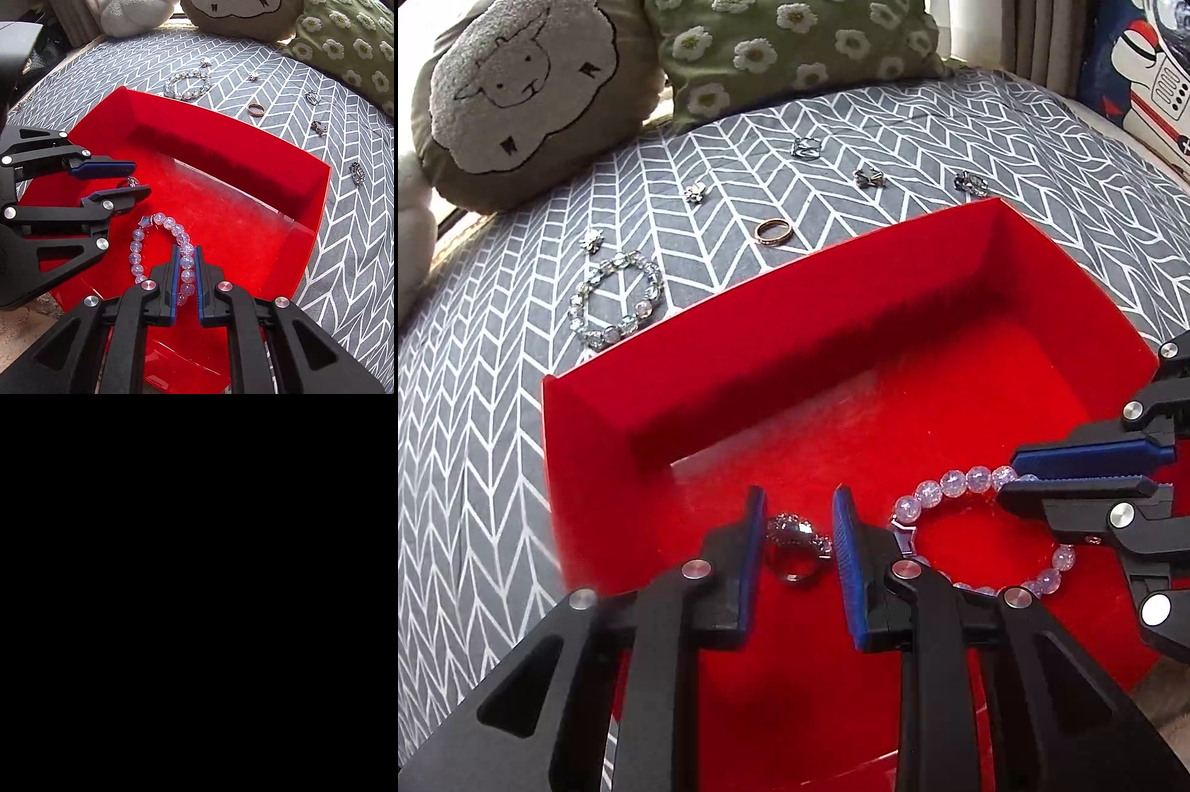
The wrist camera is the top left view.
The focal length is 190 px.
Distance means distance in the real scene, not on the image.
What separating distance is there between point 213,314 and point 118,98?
0.631 feet

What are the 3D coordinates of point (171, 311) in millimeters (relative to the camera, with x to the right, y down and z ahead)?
(-10, 49, 68)

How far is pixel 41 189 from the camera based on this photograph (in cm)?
12.2

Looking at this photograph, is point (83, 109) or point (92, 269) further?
point (83, 109)

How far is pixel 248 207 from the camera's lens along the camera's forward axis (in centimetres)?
15.2

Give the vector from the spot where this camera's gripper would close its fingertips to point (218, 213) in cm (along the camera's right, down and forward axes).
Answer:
(2.4, -2.6, 2.4)

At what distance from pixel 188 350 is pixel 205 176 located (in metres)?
0.149

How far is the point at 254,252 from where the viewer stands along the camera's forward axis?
0.449ft

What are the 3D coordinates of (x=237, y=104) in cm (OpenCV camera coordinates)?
(5.1, -11.5, 20.9)

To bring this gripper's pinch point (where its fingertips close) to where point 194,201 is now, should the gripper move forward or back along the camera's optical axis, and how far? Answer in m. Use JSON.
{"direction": "forward", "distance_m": 0.029}

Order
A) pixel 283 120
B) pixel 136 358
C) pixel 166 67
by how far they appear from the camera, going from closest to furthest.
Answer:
pixel 136 358 < pixel 283 120 < pixel 166 67

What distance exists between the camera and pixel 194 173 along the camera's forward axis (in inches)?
6.64

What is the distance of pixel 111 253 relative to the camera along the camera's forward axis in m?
0.142

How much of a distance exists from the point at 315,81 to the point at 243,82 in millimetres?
147

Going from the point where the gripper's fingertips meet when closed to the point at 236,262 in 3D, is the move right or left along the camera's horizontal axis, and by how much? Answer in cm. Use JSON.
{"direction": "right", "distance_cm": 3.7}

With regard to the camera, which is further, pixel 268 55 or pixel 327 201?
pixel 268 55

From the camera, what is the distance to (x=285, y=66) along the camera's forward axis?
0.843 feet

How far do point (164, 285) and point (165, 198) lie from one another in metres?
0.090

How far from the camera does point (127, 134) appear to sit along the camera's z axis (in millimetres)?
195

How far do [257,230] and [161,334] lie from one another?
0.371 feet

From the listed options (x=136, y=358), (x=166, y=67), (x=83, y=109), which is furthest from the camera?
(x=166, y=67)

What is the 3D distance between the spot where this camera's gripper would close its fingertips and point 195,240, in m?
0.018

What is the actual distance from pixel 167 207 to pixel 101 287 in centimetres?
9.2

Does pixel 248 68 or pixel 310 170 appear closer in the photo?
pixel 310 170

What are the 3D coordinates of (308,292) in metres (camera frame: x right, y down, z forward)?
(0.094, 0.078, 0.119)

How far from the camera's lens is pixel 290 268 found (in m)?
0.100

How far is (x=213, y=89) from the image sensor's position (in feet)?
0.741
